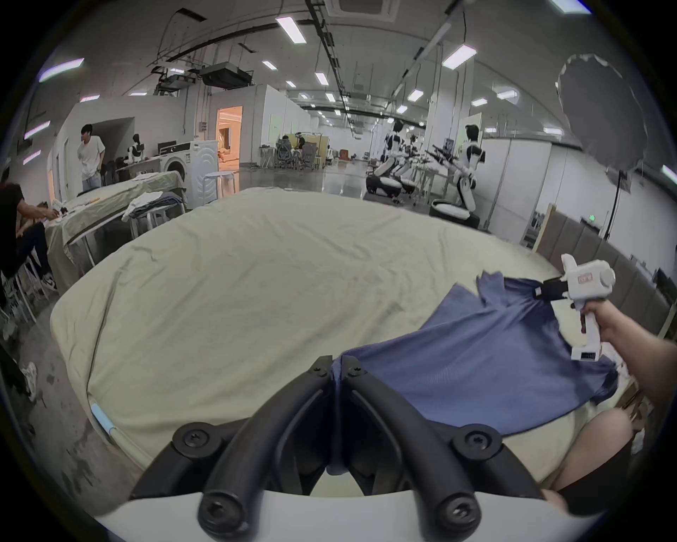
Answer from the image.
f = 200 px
Question: what is distance of the spot at pixel (x=384, y=158) to the camera
(Unit: millimeters)
Answer: Approximately 3628 mm

Question: Distance from camera: which is greater, the spot at pixel (x=257, y=367) or the spot at pixel (x=280, y=249)?
Answer: The spot at pixel (x=280, y=249)

Question: Distance from the spot at pixel (x=206, y=180) to the spot at pixel (x=257, y=367)? (Unit: millimeters)
Answer: Approximately 2281 mm

Question: Depth of the spot at pixel (x=218, y=245) from the viewer? (Unit: millimeters)
Answer: Approximately 437 mm

Question: Depth comparison between the spot at pixel (x=206, y=180) and the spot at pixel (x=241, y=134): which is farther?
Answer: The spot at pixel (x=241, y=134)

